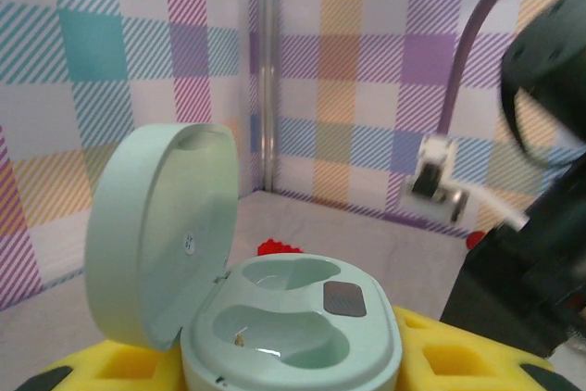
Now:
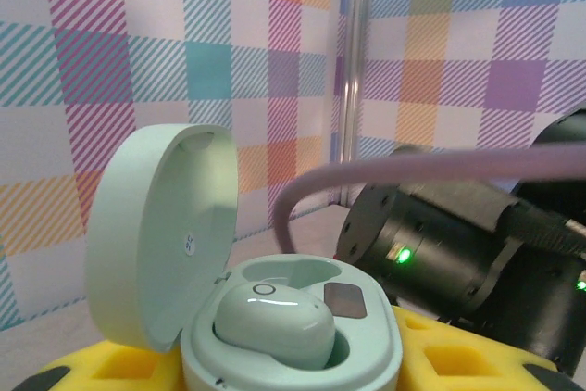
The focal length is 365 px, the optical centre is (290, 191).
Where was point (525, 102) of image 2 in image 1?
[438, 76]
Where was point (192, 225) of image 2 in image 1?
moved
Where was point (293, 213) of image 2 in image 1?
hidden
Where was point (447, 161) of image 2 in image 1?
moved
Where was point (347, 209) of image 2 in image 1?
[275, 195]
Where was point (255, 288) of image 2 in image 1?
moved
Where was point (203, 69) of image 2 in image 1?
[87, 44]
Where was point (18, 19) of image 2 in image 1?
out of view
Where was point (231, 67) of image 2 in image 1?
[125, 42]
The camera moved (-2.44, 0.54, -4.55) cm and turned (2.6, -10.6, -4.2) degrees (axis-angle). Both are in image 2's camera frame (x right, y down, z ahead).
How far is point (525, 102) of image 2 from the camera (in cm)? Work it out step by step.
Match in image 1: (438, 76)
Lens distortion: small
Corrected for the turn = (438, 76) rotated by (-2.6, 10.6, 4.2) degrees = (530, 98)
Disparity in x = 530 − 525 = 5 px, too small to triangulate
Depth by eye ≈ 65.1 cm
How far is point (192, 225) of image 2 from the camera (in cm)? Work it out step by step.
Match in image 1: it moved, so can't triangulate
Depth by eye ≈ 8.7 cm
